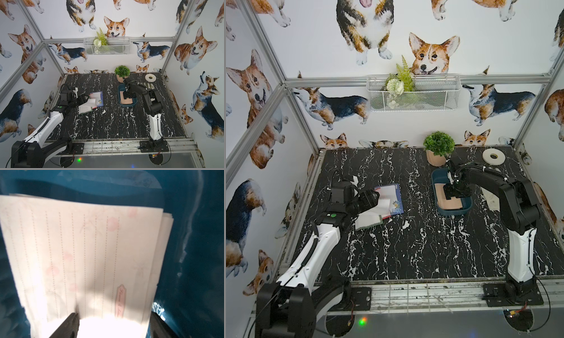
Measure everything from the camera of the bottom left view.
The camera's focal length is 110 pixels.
TCP delta to the peach stationery paper seen at <81, 251> = 24 millimeters left; 57 millimeters up; 8 millimeters forward.
